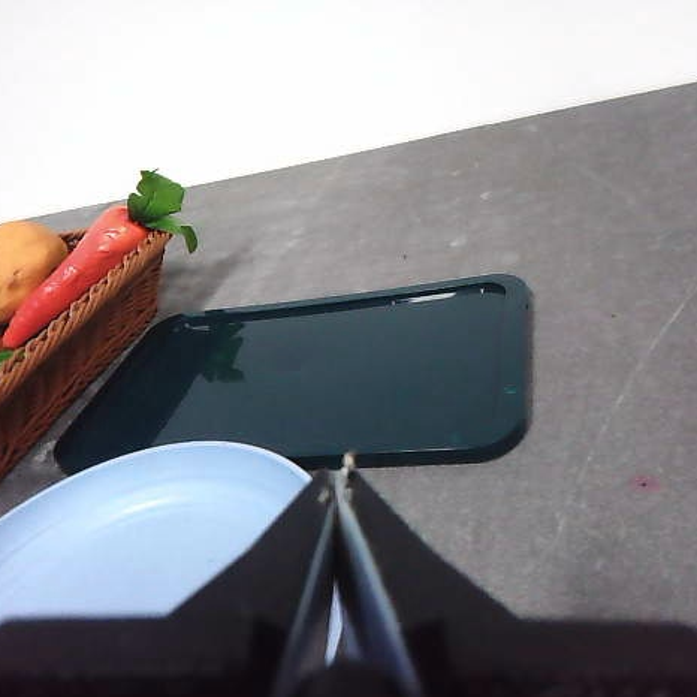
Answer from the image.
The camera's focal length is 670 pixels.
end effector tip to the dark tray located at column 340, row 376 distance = 0.26 m
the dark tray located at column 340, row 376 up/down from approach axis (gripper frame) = down 0.08 m
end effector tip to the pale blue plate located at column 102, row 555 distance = 0.22 m
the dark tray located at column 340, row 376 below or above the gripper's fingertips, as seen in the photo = above
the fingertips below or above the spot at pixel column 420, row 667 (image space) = above
